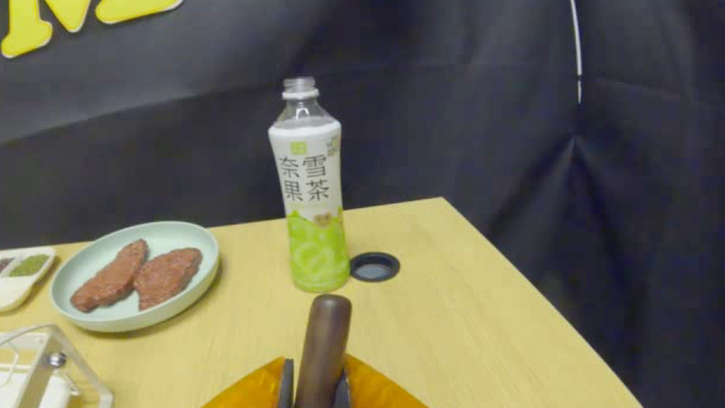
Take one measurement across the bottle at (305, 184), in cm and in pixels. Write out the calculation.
Physical span ~ 4.8 cm
Edges: (281, 186), (340, 183)
Span in pixels = sqrt((340 - 281)**2 + (186 - 183)**2) = 59 px
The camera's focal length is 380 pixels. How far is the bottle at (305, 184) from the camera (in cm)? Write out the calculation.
Distance from the camera = focal length * physical span / span in pixels = 380 * 4.8 / 59 = 30.9 cm
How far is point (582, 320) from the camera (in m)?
0.66
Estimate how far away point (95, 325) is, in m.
0.28
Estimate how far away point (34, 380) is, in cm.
14.9
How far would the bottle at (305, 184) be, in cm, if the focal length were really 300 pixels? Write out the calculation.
Distance from the camera = focal length * physical span / span in pixels = 300 * 4.8 / 59 = 24.4 cm
